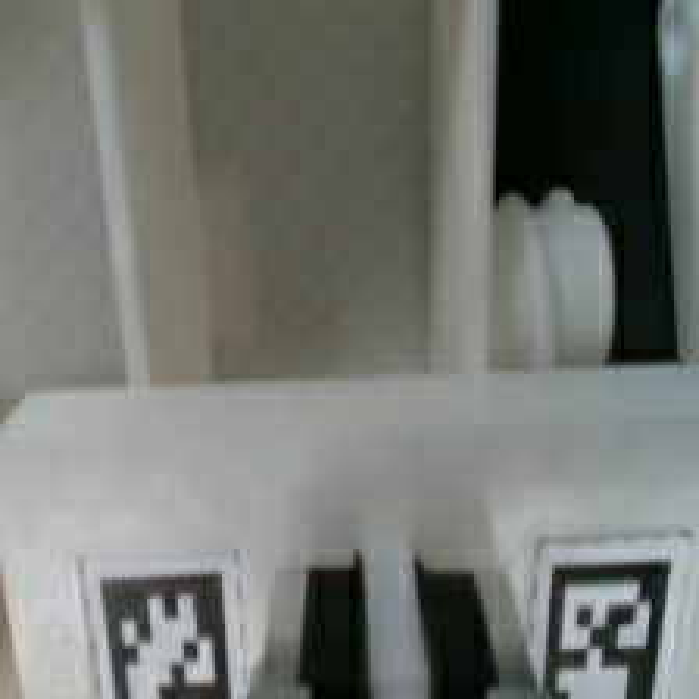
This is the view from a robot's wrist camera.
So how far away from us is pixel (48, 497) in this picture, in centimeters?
6.9 cm.

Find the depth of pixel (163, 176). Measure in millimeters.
Roughly 102 mm.

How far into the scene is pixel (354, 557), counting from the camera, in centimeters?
Around 7.3 cm.

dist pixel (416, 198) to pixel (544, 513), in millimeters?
Close to 65 mm.

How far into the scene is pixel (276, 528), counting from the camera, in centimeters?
Roughly 7.2 cm.

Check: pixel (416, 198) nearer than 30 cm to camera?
Yes

